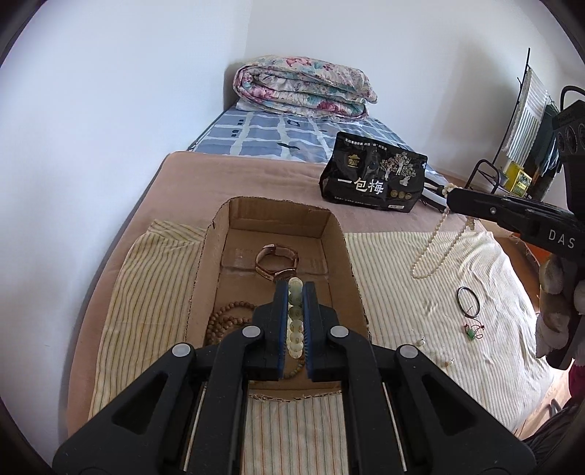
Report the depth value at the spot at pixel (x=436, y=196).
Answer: 533 millimetres
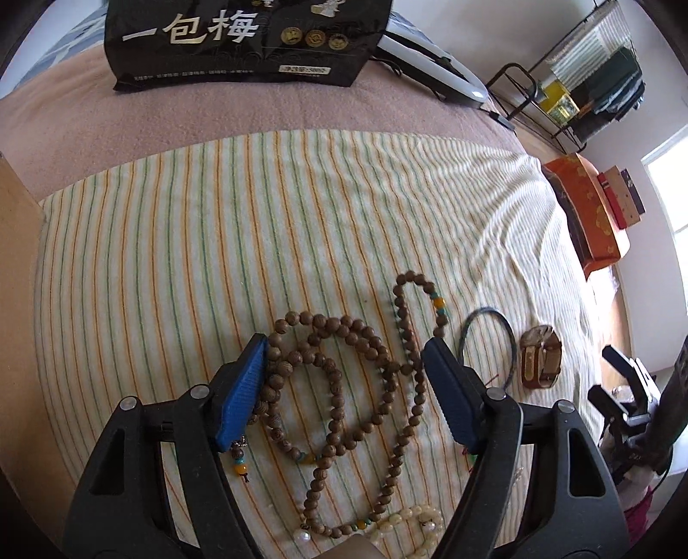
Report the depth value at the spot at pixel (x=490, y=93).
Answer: 1353 millimetres
